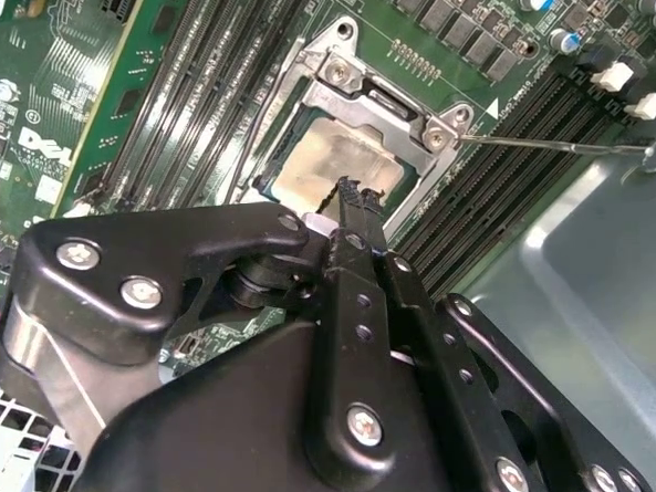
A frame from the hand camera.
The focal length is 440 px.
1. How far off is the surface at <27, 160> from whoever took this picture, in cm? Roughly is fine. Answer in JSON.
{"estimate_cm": 17}
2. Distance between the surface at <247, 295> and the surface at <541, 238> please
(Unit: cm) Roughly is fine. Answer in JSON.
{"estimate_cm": 15}
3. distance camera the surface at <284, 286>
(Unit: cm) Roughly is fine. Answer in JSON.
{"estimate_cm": 11}
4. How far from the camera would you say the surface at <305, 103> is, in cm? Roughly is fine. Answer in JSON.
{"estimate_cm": 16}
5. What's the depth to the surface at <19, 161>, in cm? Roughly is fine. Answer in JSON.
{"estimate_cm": 17}
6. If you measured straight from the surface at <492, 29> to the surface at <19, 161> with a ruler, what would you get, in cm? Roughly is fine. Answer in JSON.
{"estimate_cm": 19}
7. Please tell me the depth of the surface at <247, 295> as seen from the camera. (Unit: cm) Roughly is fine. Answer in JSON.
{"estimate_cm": 11}
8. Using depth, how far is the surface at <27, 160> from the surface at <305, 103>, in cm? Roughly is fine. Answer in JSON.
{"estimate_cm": 11}
